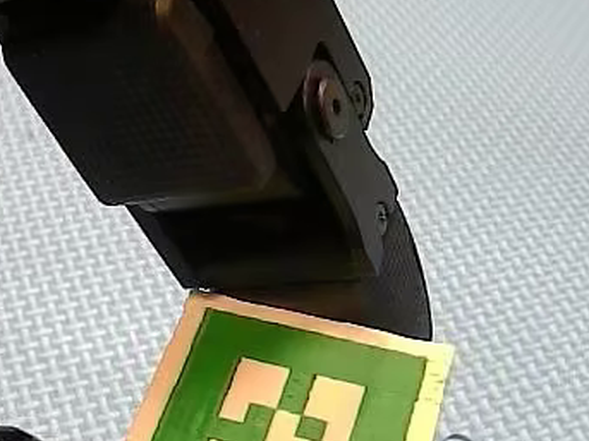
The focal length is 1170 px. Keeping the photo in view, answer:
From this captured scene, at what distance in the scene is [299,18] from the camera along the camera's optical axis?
12.3cm

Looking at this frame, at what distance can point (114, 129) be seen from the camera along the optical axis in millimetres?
120

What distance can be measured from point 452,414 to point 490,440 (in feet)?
0.036

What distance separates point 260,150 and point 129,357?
0.150 meters

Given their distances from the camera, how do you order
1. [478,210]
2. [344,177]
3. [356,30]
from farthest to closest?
[356,30] → [478,210] → [344,177]

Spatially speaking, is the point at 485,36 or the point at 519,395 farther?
the point at 485,36

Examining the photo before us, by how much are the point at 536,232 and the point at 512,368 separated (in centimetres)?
5.9

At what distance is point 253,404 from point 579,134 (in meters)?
0.261

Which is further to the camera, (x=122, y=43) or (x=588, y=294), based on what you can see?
(x=588, y=294)

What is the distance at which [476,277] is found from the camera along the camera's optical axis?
29.7cm

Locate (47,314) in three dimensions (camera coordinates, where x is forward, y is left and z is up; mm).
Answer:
(270, 58, -22)

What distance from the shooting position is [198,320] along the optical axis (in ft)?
0.453

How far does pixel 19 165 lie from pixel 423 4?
186mm

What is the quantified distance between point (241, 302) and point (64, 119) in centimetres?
3.4

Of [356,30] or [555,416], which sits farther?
[356,30]

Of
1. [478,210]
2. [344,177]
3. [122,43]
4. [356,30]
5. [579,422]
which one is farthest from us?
[356,30]

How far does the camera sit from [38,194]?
1.021 ft

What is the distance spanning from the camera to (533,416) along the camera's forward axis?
255 mm

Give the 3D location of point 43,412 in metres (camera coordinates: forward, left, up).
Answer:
(0.243, 0.054, -0.041)

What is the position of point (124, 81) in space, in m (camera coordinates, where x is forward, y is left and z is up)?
(0.113, 0.017, 0.014)

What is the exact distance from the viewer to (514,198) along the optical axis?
13.01 inches

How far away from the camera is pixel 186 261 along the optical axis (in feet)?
0.476

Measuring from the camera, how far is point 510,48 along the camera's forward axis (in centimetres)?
41.4
